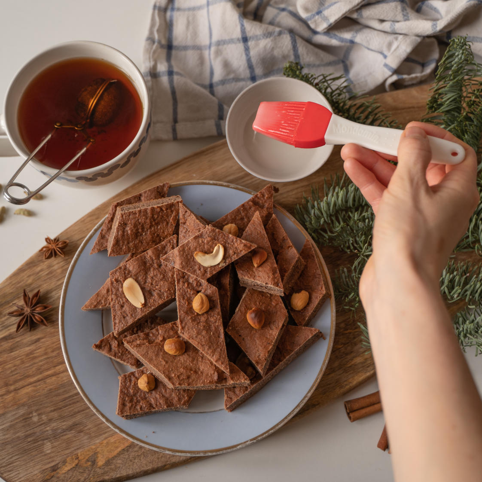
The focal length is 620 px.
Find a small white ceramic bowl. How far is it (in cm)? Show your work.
Pixel: (264, 146)
Endpoints: (260, 81), (284, 181)
Apparent size = sqrt((284 - 260)^2 + (181 - 81)^2) = 103 px
Physical size: about 9.6 cm
Depth = focal length * physical size / apparent size = 620 * 9.6 / 103 = 57.8 cm
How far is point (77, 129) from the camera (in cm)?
54.4
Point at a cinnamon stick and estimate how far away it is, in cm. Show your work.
Pixel: (363, 406)
Endpoints: (346, 412), (379, 400)
Apparent size = sqrt((379 - 346)^2 + (412 - 400)^2) = 35 px
Physical size: about 3.3 cm
Depth = focal length * physical size / apparent size = 620 * 3.3 / 35 = 58.5 cm
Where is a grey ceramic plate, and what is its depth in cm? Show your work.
Pixel: (212, 416)
Endpoints: (63, 289), (298, 409)
Apparent size = sqrt((298 - 63)^2 + (409 - 289)^2) = 264 px
Physical size: about 22.8 cm
Depth = focal length * physical size / apparent size = 620 * 22.8 / 264 = 53.5 cm
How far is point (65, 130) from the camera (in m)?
0.544
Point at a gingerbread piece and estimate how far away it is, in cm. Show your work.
Pixel: (181, 364)
Endpoints: (125, 338), (245, 385)
Apparent size = sqrt((245 - 125)^2 + (385 - 338)^2) = 129 px
Physical size: about 10.9 cm
Depth = focal length * physical size / apparent size = 620 * 10.9 / 129 = 52.4 cm
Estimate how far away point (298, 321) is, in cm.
53.9
